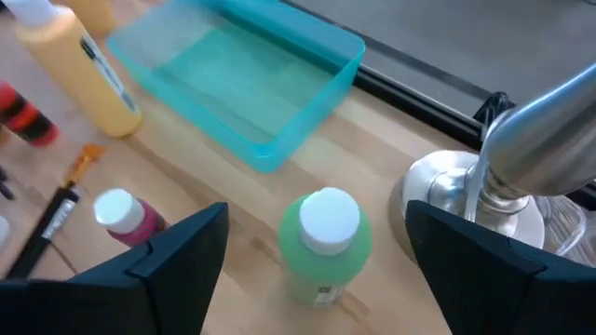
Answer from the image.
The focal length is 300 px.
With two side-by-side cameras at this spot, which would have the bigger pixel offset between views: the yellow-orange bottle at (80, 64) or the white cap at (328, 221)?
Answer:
The white cap.
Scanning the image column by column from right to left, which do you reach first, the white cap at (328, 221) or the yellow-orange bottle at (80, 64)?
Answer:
The white cap.
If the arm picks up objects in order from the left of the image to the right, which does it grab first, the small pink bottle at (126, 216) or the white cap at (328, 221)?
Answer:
The small pink bottle.
